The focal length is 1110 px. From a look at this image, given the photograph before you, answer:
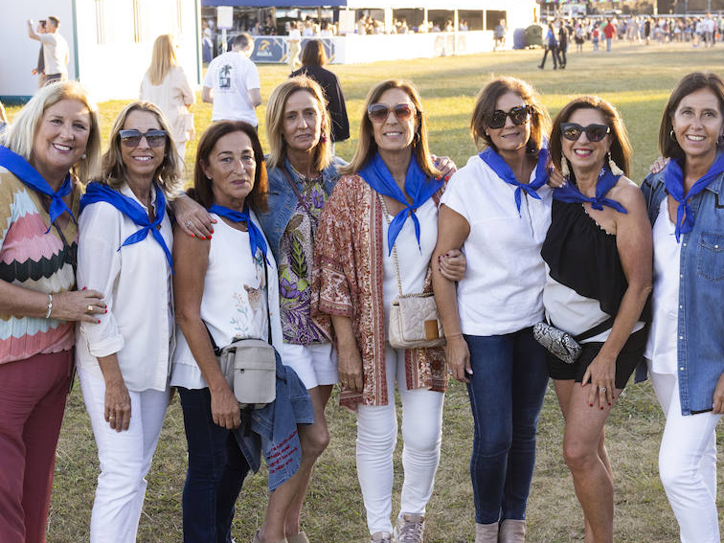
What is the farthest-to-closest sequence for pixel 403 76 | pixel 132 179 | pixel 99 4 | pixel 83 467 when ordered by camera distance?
pixel 403 76
pixel 99 4
pixel 83 467
pixel 132 179

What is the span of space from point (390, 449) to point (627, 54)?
147 feet

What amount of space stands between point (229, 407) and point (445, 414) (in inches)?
98.6

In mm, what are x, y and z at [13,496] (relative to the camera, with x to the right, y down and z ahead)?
(-1090, 707, 3585)

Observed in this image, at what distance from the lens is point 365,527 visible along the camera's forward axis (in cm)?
469

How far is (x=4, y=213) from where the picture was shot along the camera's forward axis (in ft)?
11.0

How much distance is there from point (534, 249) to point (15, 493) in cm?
186

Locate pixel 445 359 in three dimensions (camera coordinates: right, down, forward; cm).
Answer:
(31, 32, 406)

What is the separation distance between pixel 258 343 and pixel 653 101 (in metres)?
19.8

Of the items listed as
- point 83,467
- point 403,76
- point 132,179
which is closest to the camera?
point 132,179

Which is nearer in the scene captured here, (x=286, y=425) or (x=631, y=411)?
(x=286, y=425)

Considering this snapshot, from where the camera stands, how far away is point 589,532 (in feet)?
13.1

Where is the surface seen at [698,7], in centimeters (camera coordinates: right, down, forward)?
(2396, -1884, 7756)

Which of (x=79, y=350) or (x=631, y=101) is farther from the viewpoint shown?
(x=631, y=101)

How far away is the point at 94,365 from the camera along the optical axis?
3634mm

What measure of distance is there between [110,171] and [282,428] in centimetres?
104

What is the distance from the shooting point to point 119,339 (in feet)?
11.7

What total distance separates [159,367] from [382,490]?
40.2 inches

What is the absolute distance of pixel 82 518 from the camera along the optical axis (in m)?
4.80

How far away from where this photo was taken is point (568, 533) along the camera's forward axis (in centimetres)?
455

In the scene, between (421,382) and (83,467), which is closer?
(421,382)

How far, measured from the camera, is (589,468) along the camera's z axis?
374cm

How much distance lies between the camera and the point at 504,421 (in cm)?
392
